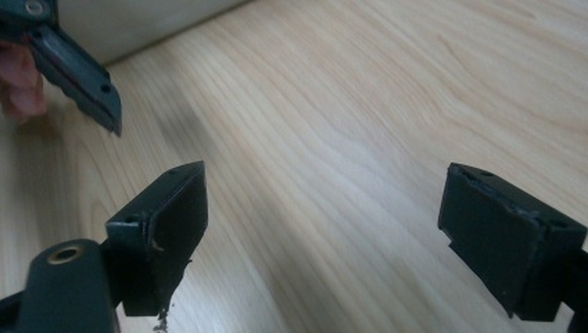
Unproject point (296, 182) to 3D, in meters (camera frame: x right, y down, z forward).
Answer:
(0.001, 0.008, 0.149)

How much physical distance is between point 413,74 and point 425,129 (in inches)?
1.65

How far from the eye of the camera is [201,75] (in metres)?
0.200

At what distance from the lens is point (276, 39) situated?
0.211 meters

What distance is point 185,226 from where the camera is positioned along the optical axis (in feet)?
0.259

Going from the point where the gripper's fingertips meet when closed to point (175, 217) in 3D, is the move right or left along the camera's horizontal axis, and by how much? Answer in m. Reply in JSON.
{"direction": "left", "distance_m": 0.038}

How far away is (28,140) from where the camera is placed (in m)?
0.186

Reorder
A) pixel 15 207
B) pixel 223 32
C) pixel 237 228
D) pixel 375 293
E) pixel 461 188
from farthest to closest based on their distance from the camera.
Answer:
pixel 223 32
pixel 15 207
pixel 237 228
pixel 375 293
pixel 461 188

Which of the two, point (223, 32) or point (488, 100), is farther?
point (223, 32)

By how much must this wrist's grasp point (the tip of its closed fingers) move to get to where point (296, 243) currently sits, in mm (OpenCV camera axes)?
(-8, 28, 21)

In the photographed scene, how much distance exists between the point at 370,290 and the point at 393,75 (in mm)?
124

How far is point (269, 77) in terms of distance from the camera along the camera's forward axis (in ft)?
0.629

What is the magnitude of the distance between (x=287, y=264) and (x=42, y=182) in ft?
0.484

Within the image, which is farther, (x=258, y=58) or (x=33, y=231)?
(x=258, y=58)

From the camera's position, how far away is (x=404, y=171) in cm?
14.5

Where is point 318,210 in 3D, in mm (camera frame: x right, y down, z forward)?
(12, 20, 140)

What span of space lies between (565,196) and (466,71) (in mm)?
84

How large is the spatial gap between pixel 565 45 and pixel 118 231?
24.3 cm

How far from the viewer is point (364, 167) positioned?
0.489 ft

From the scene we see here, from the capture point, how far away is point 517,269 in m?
0.066

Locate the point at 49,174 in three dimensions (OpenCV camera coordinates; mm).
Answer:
(-139, 5, 170)

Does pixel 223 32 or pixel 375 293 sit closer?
pixel 375 293

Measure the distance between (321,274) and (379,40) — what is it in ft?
0.504

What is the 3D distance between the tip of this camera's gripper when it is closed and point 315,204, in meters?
0.032

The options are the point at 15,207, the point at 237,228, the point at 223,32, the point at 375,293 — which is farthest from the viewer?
the point at 223,32

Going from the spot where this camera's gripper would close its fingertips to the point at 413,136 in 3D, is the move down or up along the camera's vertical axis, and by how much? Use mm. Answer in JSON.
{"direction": "up", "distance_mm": 22}

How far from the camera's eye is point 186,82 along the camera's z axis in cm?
19.8
